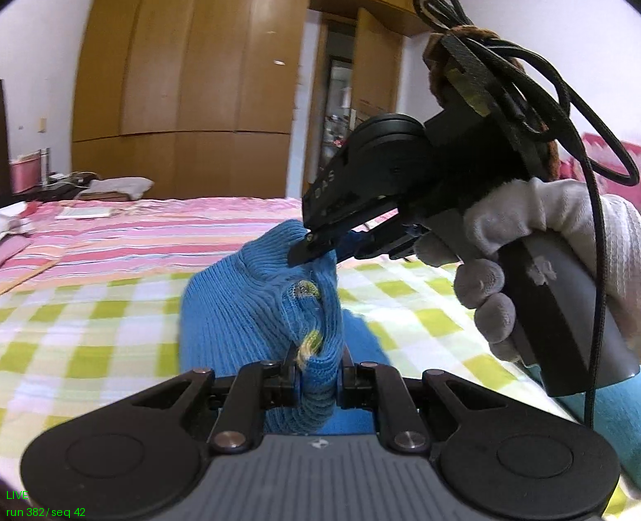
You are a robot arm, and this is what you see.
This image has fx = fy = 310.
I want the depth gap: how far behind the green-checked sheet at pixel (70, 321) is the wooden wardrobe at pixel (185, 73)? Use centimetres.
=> ~136.7cm
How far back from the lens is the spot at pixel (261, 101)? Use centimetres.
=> ~194.2cm
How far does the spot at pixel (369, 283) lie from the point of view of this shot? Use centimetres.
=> ~51.6cm
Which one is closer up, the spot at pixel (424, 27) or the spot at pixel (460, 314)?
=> the spot at pixel (460, 314)
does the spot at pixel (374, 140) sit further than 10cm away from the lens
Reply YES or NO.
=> YES
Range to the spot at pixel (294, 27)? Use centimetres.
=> ~177.7cm
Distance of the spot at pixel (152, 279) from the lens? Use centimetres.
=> ~45.2cm
